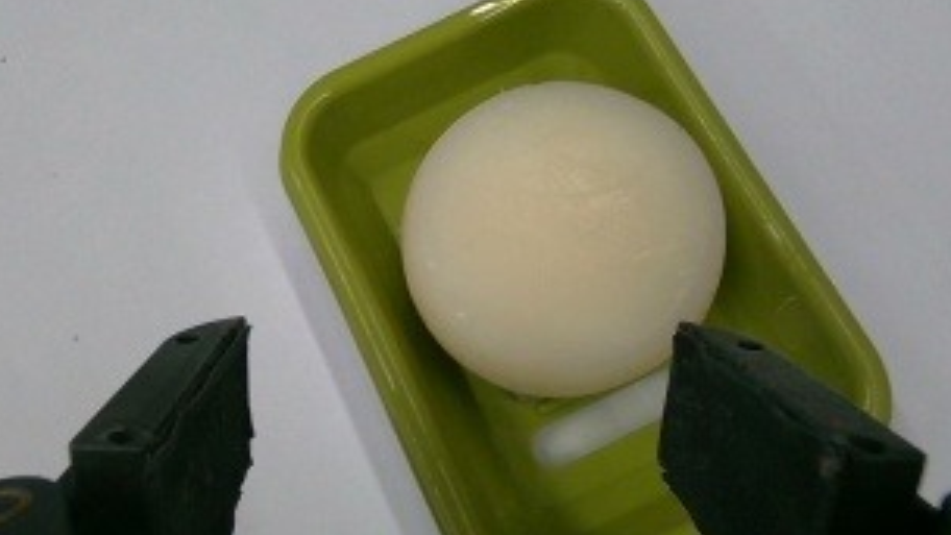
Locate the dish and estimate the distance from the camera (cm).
(355, 139), 17 cm
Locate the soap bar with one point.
(564, 233)
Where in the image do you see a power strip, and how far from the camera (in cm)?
I can't answer that: there isn't a power strip in the photo.
